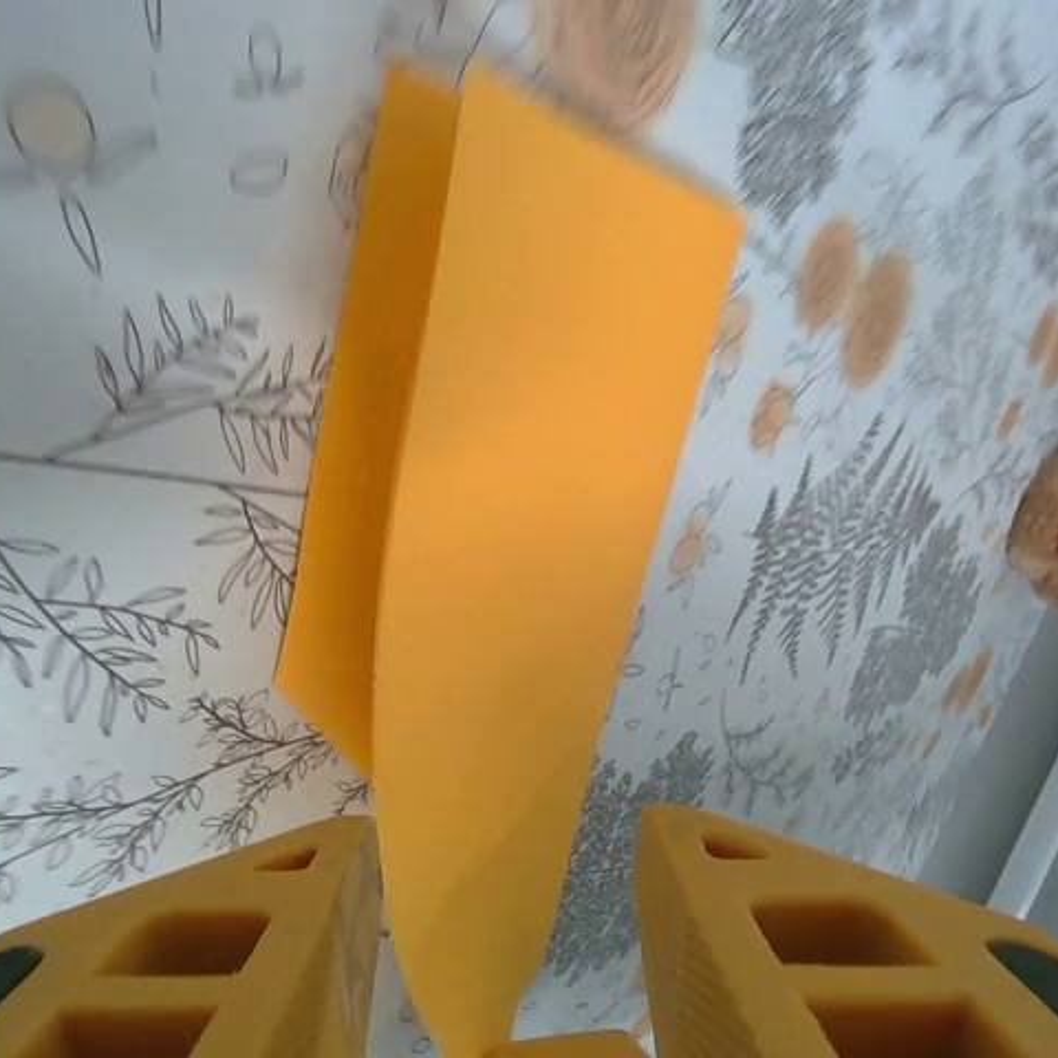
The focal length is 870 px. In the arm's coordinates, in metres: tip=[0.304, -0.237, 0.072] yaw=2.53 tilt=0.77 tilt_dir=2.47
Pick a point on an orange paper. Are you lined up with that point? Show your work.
Orange paper: pixel (536, 285)
Where the gripper would land if lowered vertically: (221, 619)
Offset right in the picture ≈ 0.057 m
Offset up in the picture ≈ 0.044 m
Picture right, in the arm's axes = (cos(yaw), sin(yaw)) = (cos(2.53), sin(2.53)) = (-0.819, 0.574)
Picture up, in the arm's axes = (-sin(yaw), cos(yaw)) = (-0.574, -0.819)
Move = offset right × picture right + offset up × picture up = 0.057 × (-0.819, 0.574) + 0.044 × (-0.574, -0.819) = (-0.072, -0.003) m
Target = tip + move = (0.304, -0.237) + (-0.072, -0.003) = (0.232, -0.240) m
Distance to move = √((-0.072)² + (-0.003)²) = 0.072 m
Lined up (within 0.02 m)? 0.072 ≥ 0.02, so no
